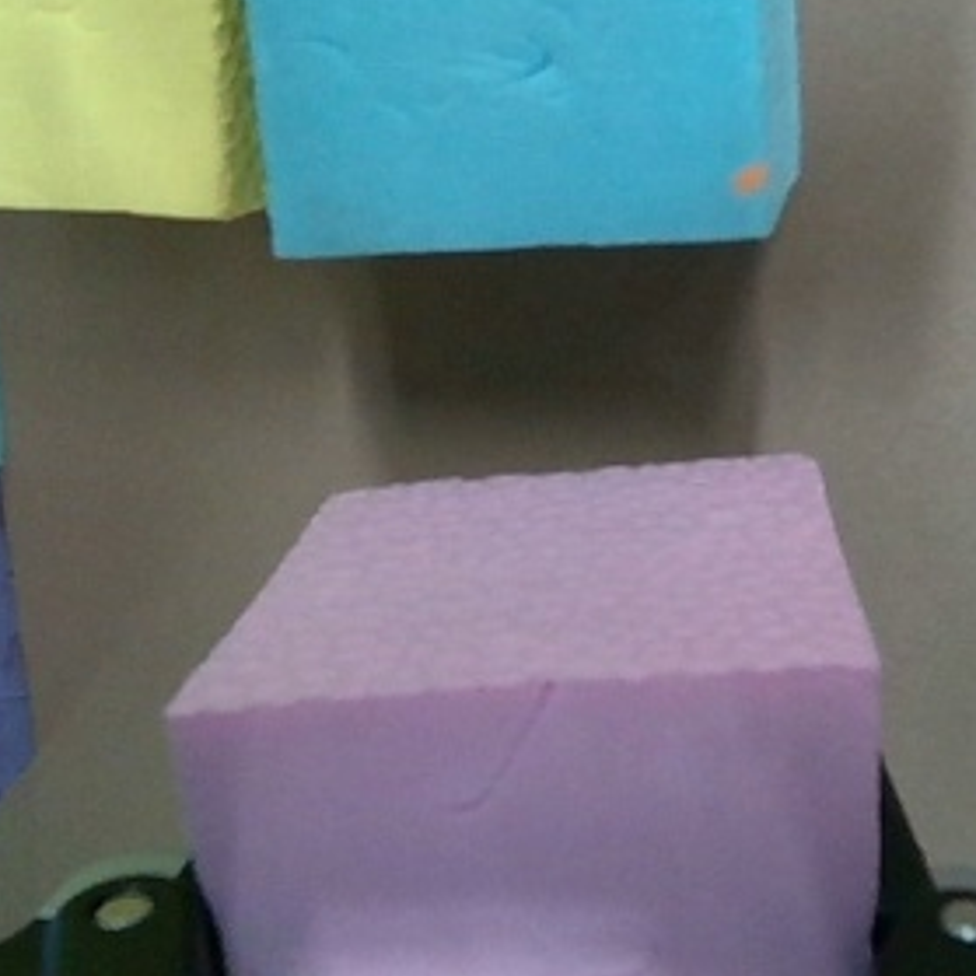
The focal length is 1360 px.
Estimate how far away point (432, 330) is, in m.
0.229
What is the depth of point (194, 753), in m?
0.110
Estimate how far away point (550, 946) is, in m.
0.113
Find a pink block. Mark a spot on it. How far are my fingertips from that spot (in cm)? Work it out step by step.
Where the fingertips would meet: pixel (583, 835), depth ≈ 16.4 cm
Pink block: pixel (529, 746), depth ≈ 10.9 cm
Forward = object depth - fingertip depth = 10.9 - 16.4 = -5.5 cm
Right of the fingertips ≈ -0.1 cm
Down from the fingertips ≈ -2.8 cm
Total distance = √(forward² + right² + down²) = √((-5.5)² + (-0.1)² + (-2.8)²) = 6.2 cm
